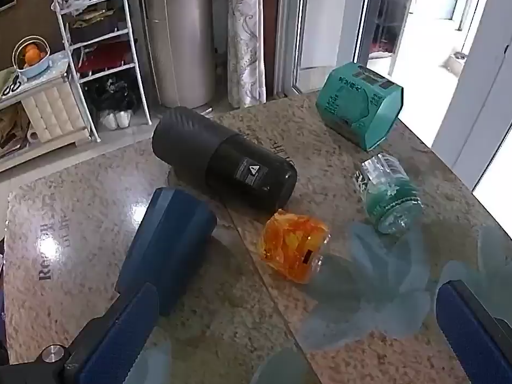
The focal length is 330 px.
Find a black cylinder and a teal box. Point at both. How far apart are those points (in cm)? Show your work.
Black cylinder: at (211, 155), depth ≈ 35.5 cm
Teal box: at (362, 104), depth ≈ 42.2 cm
Difference in the image plane ≈ 19.2 cm
Depth difference = 42.2 - 35.5 = 6.7 cm
Distance = √(difference in the image plane² + depth difference²) = √(19.2² + 6.7²) = 20.3 cm
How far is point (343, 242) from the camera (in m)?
0.375
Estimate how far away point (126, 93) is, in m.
1.459
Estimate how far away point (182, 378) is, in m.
0.259
